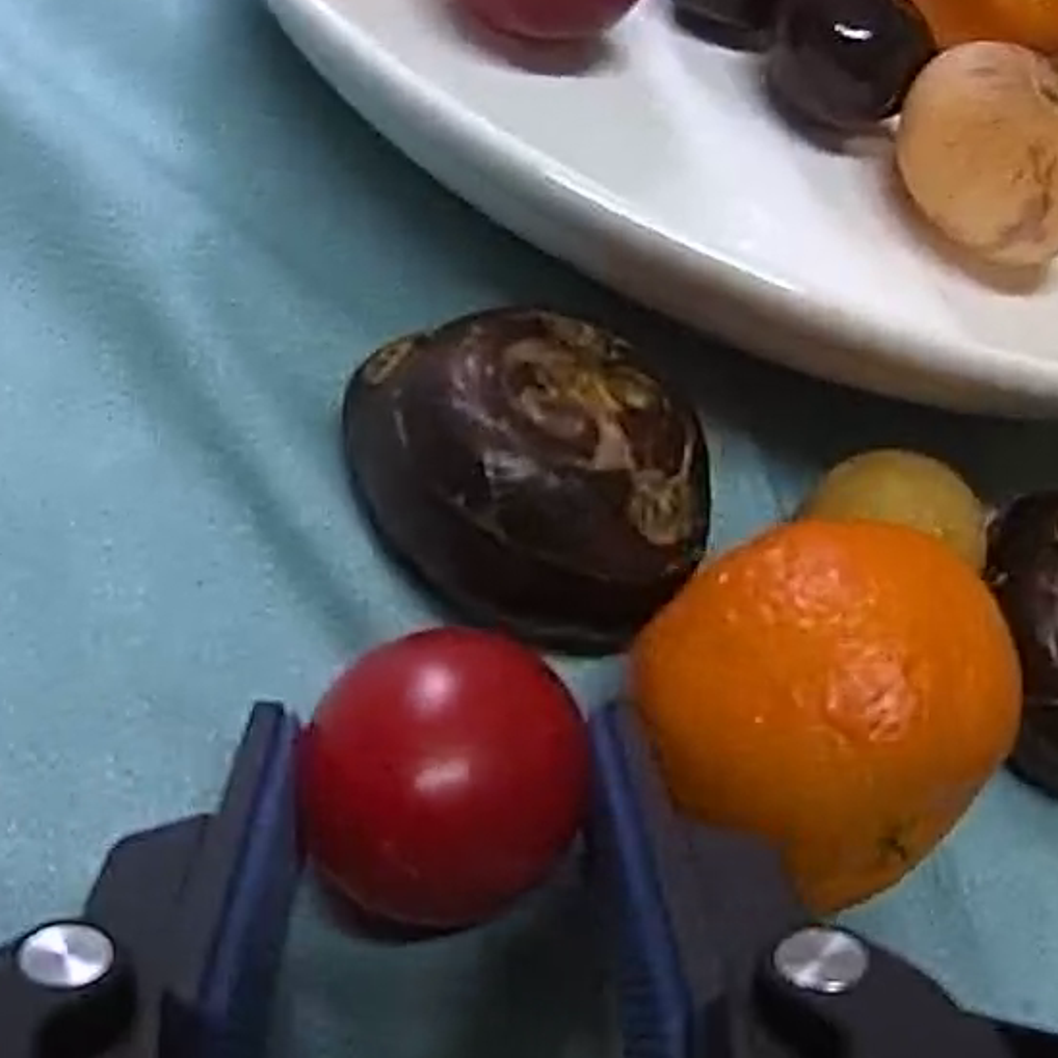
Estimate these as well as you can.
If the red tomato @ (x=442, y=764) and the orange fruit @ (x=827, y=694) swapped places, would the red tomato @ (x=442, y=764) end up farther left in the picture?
No
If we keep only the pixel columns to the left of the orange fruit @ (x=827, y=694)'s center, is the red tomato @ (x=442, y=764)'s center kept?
Yes
